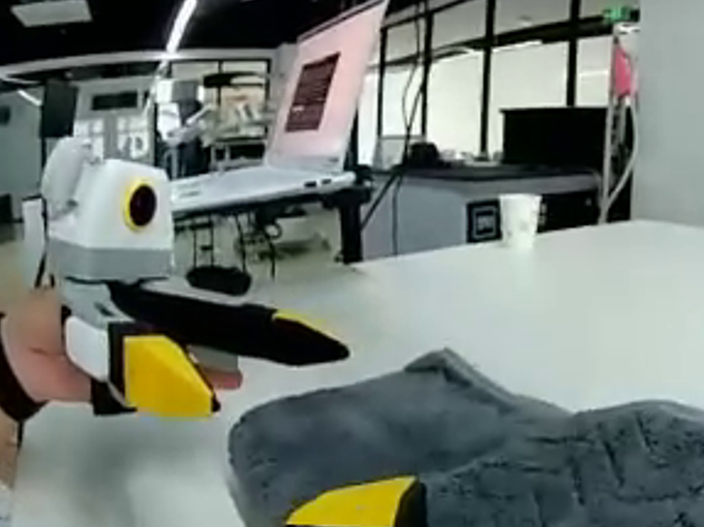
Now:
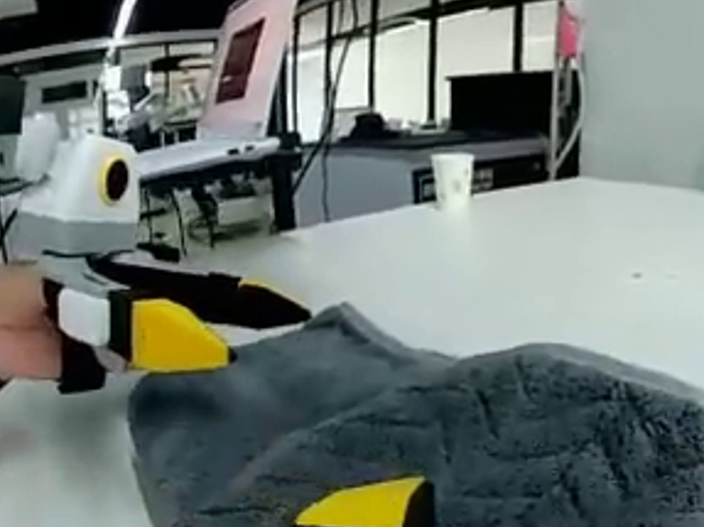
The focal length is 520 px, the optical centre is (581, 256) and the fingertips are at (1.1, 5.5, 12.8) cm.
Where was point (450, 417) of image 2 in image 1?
[579, 465]
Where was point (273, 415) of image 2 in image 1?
[386, 455]
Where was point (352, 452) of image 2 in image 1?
[491, 495]
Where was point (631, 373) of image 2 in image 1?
out of view
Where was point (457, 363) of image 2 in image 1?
[576, 415]
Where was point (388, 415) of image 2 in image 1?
[521, 462]
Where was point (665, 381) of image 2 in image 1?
out of view
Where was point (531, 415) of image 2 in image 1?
[653, 464]
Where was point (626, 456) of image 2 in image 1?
out of view
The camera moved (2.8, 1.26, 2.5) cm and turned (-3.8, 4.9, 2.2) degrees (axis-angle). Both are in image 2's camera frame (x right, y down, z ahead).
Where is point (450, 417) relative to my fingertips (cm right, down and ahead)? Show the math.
Match in image 1: (579, 465)
Lens distortion: too large to triangulate
Depth: about 15.6 cm
Right of the camera: about -4.2 cm
Down from the camera: about 5.2 cm
Offset = (right, down, depth) - fingertips = (-4.2, 5.2, 15.6) - (1.1, 5.5, 12.8) = (-5.3, -0.3, 2.8) cm
Between the fingers? no
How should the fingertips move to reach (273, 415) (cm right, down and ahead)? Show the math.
Match in image 1: (386, 455)
Lens distortion: too large to triangulate
Depth: about 17.4 cm
Right of the camera: about -12.3 cm
Down from the camera: about 6.4 cm
Offset = (right, down, depth) - fingertips = (-12.3, 6.4, 17.4) - (1.1, 5.5, 12.8) = (-13.4, 0.9, 4.6) cm
Between the fingers? no
